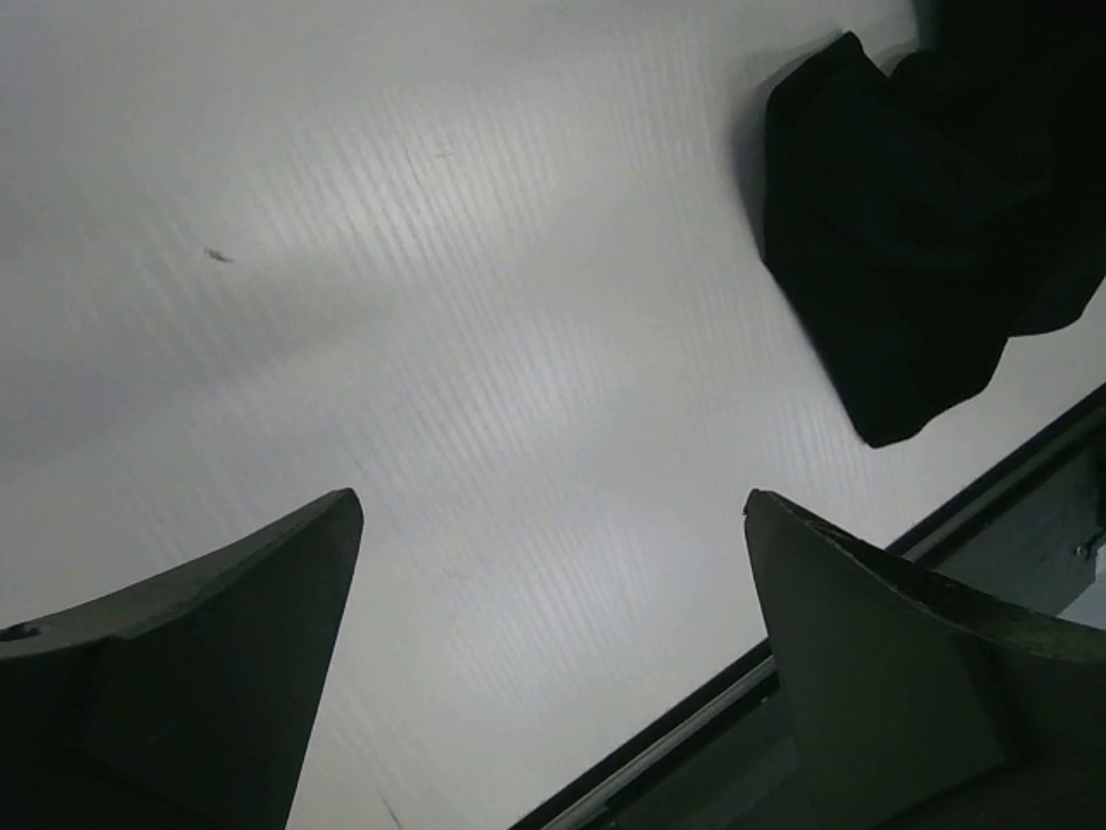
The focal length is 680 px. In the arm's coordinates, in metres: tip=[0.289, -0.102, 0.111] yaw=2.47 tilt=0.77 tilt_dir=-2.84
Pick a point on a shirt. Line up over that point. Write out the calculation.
Shirt: pixel (916, 225)
Spot straight below the gripper: (421, 410)
Offset right in the image ≈ 0.210 m
Offset up in the image ≈ 0.061 m
Image right, in the arm's axes = (cos(yaw), sin(yaw)) = (cos(2.47), sin(2.47)) = (-0.783, 0.622)
Image up, in the arm's axes = (-sin(yaw), cos(yaw)) = (-0.622, -0.783)
Move = offset right × image right + offset up × image up = 0.210 × (-0.783, 0.622) + 0.061 × (-0.622, -0.783) = (-0.202, 0.083) m
Target = tip + move = (0.289, -0.102) + (-0.202, 0.083) = (0.087, -0.019) m
Length of the move = √((-0.202)² + 0.083²) = 0.218 m
Lined up to begin with (within 0.02 m)? 0.218 ≥ 0.02, so no
